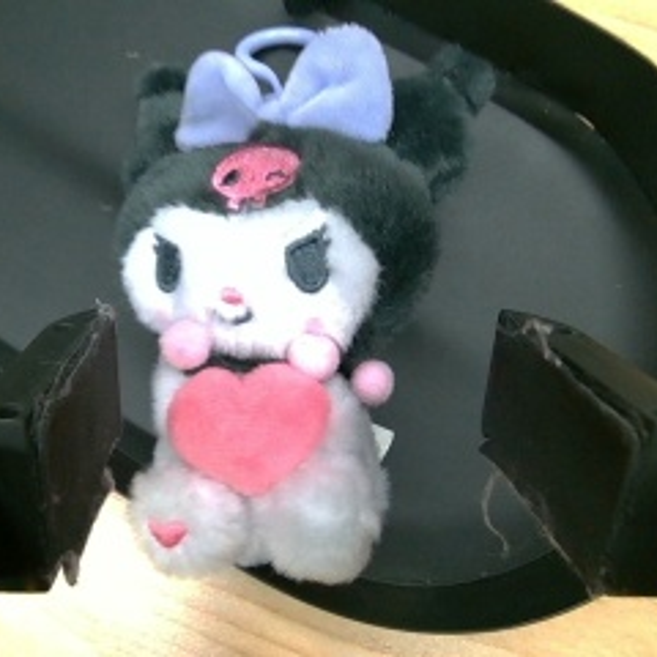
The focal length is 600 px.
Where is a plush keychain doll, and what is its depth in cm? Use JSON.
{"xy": [288, 176], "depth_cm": 12.2}
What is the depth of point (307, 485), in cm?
11.0
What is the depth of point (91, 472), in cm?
8.6
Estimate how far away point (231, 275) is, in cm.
12.1
